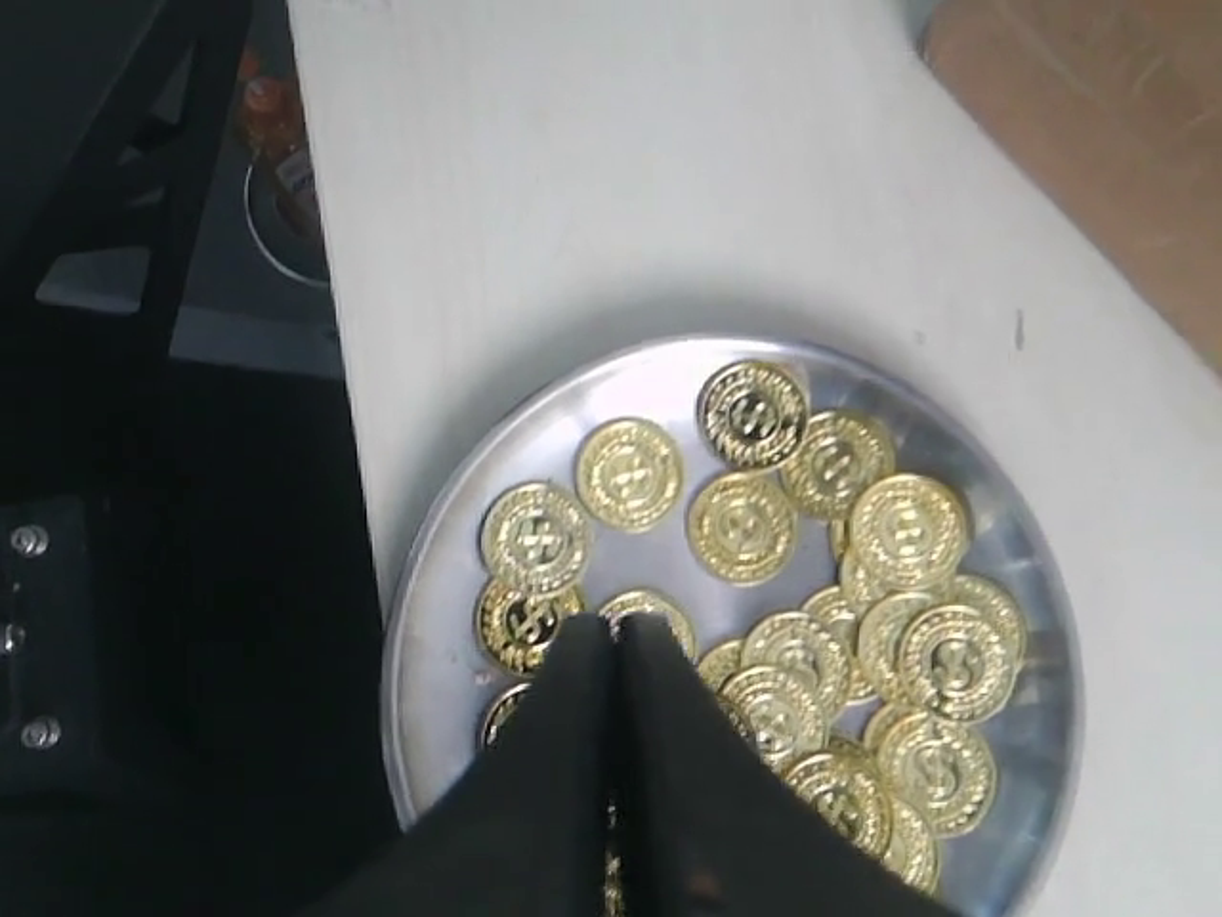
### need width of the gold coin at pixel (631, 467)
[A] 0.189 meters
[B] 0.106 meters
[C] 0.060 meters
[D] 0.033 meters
D

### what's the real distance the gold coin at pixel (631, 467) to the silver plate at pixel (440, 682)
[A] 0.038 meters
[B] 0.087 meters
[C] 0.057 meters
B

